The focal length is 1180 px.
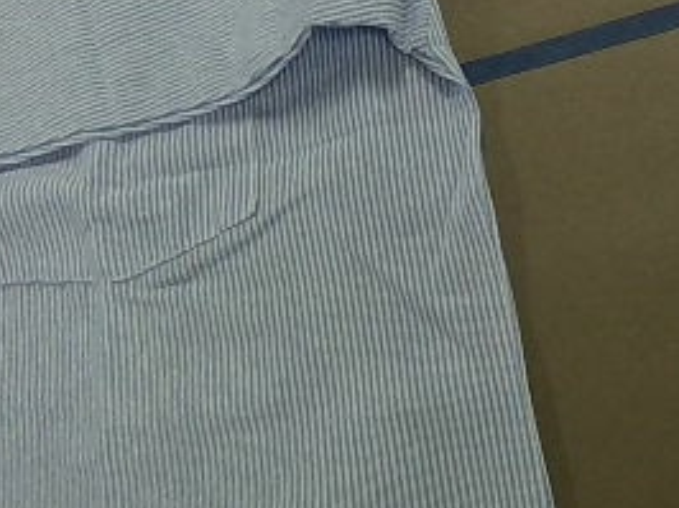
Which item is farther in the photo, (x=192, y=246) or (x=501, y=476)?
(x=192, y=246)

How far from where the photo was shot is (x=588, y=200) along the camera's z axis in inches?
15.45

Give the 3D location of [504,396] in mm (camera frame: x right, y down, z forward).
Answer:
(53, 46, 376)

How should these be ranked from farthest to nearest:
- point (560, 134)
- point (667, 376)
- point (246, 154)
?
point (246, 154) > point (560, 134) > point (667, 376)

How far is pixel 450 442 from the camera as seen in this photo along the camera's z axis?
0.375 m

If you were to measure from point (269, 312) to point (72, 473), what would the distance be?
0.085 metres

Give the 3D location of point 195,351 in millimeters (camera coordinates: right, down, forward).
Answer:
(-49, 33, 414)

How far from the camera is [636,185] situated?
389 mm

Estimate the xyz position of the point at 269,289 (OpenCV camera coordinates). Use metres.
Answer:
(-0.024, 0.012, 0.413)

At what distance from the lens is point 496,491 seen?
1.200 ft

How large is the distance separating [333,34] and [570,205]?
4.29 inches

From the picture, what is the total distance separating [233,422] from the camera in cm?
40.0

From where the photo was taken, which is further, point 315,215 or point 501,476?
point 315,215

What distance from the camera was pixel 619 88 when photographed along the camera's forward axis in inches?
15.87

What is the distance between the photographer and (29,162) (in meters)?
0.458

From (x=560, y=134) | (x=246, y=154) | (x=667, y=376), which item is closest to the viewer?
(x=667, y=376)

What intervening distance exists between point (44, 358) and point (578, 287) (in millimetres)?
189

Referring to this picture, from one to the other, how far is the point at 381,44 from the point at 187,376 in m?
0.136

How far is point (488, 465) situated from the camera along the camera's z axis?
0.369 metres

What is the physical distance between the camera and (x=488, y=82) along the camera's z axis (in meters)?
0.419

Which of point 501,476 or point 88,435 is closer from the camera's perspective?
point 501,476

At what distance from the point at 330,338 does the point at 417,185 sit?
0.201ft

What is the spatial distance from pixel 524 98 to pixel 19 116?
0.195m
